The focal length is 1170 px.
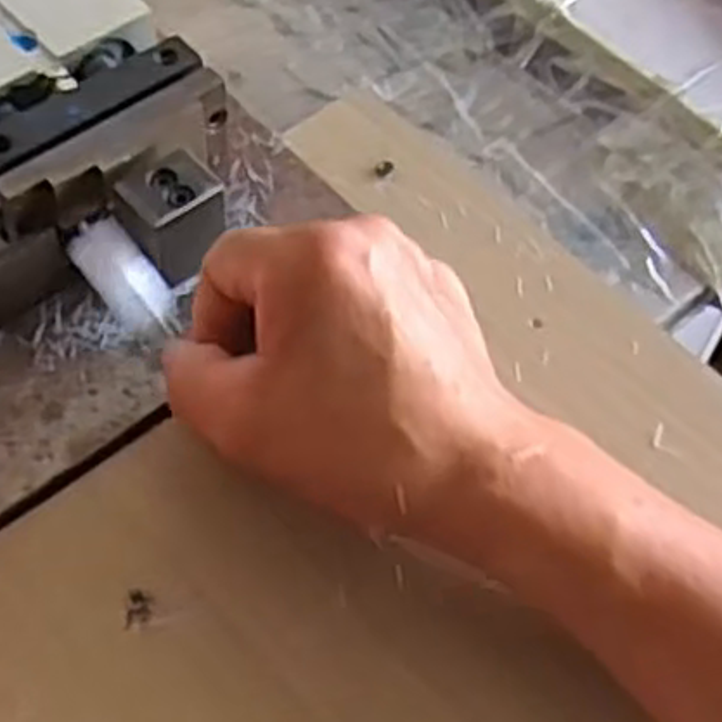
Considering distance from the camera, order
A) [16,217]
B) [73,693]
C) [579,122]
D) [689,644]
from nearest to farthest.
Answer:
[689,644] → [73,693] → [16,217] → [579,122]

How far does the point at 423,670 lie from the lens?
0.369 meters

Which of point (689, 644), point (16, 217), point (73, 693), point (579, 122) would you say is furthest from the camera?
point (579, 122)

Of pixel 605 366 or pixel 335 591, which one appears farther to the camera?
pixel 605 366

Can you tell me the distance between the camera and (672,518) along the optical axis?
33.6 cm

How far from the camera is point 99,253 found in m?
0.410

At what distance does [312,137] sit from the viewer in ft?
1.593

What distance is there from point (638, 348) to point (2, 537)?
0.234 m

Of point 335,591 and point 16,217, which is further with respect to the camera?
point 16,217

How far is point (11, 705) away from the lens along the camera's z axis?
35.8 cm

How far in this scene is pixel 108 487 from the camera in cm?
39.5

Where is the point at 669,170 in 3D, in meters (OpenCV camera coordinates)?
(0.129, -0.080, 0.485)

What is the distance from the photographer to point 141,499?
0.393m

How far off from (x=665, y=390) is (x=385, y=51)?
20.7 cm

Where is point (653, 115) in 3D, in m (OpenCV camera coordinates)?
(0.125, -0.105, 0.496)

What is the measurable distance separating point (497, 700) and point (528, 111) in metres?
0.257

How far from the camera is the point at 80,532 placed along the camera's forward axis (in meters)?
0.388

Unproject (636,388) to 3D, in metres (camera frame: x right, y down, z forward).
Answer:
(0.100, 0.010, 0.428)

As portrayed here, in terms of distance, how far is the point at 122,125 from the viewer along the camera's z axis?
429mm

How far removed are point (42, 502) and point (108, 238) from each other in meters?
0.094

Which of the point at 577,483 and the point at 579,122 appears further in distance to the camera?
the point at 579,122

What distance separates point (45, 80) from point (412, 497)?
228 millimetres

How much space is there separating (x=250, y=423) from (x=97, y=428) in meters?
0.084
